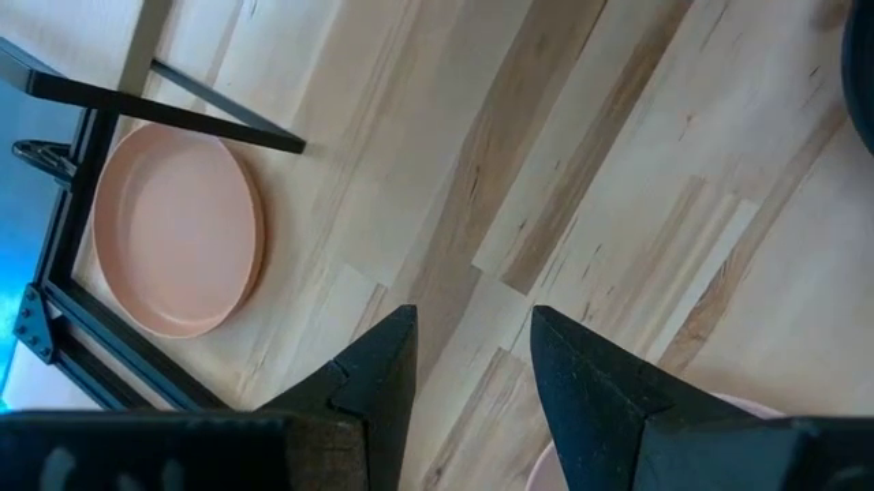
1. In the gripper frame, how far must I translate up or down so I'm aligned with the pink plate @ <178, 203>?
down 39 mm
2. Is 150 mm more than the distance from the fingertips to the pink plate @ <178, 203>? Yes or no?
no
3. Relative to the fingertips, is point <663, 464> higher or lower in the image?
lower
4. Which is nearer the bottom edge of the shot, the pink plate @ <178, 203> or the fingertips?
the fingertips
